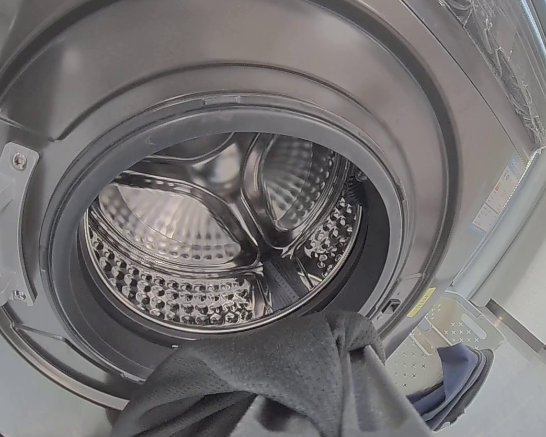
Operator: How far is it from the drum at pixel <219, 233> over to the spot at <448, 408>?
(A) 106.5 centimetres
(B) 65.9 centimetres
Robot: B
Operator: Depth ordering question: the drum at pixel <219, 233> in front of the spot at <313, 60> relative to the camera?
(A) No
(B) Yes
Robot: A
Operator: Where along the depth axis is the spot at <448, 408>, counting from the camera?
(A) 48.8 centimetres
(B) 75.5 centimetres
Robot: A
